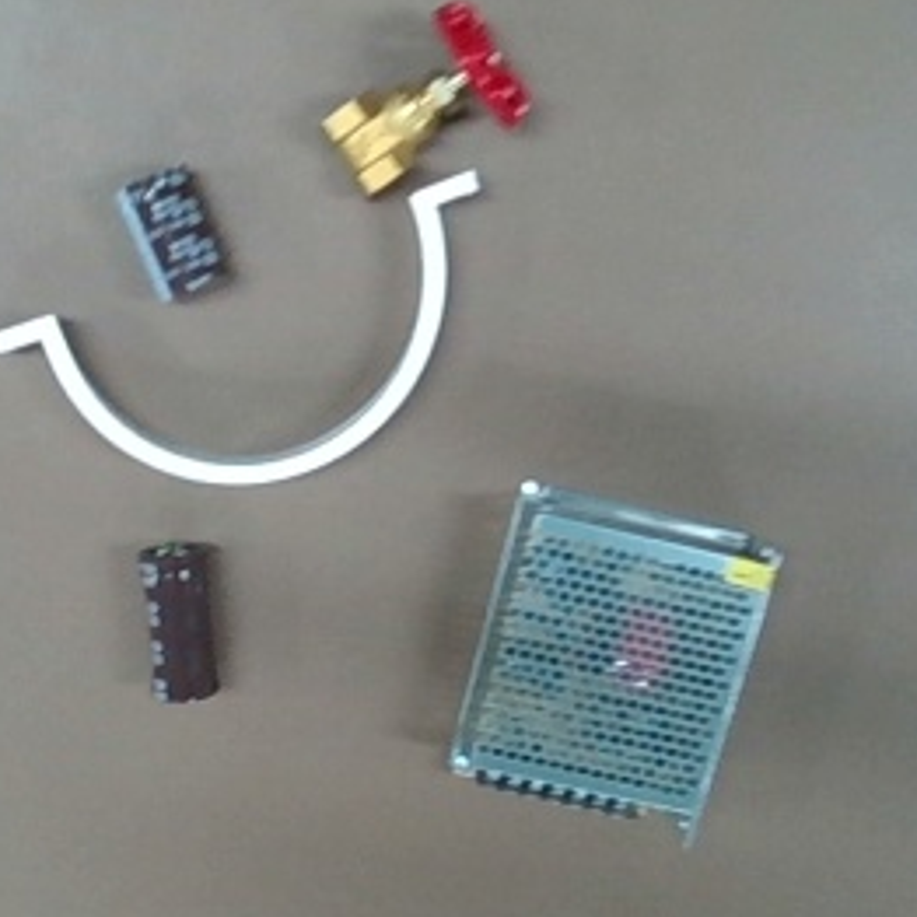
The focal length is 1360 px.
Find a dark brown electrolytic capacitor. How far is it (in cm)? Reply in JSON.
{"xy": [173, 568], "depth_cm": 55.0}
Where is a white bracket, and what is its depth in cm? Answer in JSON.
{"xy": [204, 467], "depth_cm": 54.1}
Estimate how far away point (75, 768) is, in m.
0.590
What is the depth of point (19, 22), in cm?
52.9
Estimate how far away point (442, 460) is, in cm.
56.6
